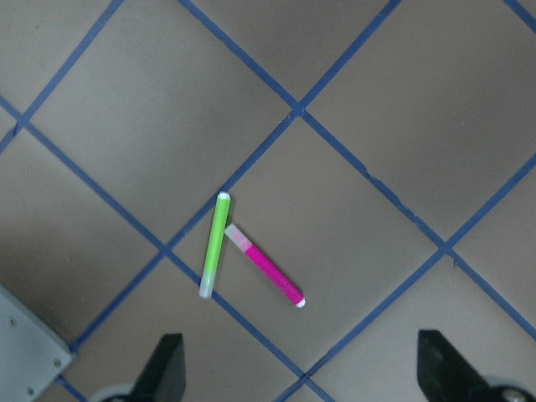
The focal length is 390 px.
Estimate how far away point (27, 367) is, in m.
0.511
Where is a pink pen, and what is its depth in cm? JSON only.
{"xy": [269, 268], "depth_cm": 47.0}
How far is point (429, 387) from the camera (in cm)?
13.5
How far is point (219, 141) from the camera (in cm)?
46.4
